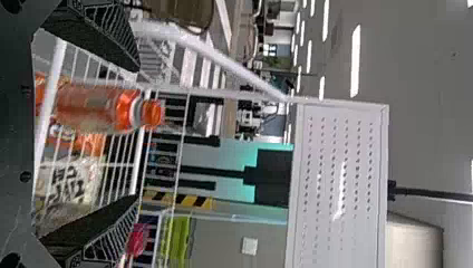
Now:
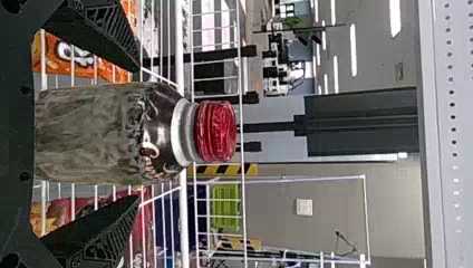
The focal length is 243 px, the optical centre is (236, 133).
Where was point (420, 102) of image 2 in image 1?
[290, 205]
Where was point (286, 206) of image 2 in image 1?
[233, 243]
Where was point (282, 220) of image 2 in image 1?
[228, 256]
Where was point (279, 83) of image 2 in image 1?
[252, 116]
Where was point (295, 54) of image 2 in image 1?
hidden
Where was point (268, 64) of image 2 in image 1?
[244, 96]
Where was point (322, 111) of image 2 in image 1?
[271, 164]
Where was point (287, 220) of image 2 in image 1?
[232, 257]
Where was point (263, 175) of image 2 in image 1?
[216, 211]
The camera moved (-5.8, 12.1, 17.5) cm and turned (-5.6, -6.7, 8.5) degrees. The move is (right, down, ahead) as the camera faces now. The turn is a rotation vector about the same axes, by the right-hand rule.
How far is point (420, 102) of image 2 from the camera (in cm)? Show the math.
In image 1: (290, 205)
Lens distortion: small
With the camera's turn undone = (290, 205) rotated by (5.6, 6.7, -8.5) degrees = (328, 171)
Shift in x = 328 − 420 = -92 px
Pixels from centre = 328 − 236 = 92 px
Depth = (focal length × move right − pixels from centre × move ahead) / shift = (243 × (-5.8) − 92 × 17.5) / (-92) = (-1409.4 − 1610) / (-92) = -3019.4 / (-92) = 32.8 cm
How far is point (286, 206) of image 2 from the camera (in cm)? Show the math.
In image 1: (233, 243)
Lens distortion: small
With the camera's turn undone = (233, 243) rotated by (5.6, 6.7, -8.5) degrees = (275, 214)
Shift in x = 275 − 286 = -11 px
Pixels from centre = 275 − 236 = 39 px
Depth = (focal length × move right − pixels from centre × move ahead) / shift = (243 × (-5.8) − 39 × 17.5) / (-11) = (-1409.4 − 682.5) / (-11) = -2091.9 / (-11) = 190.2 cm
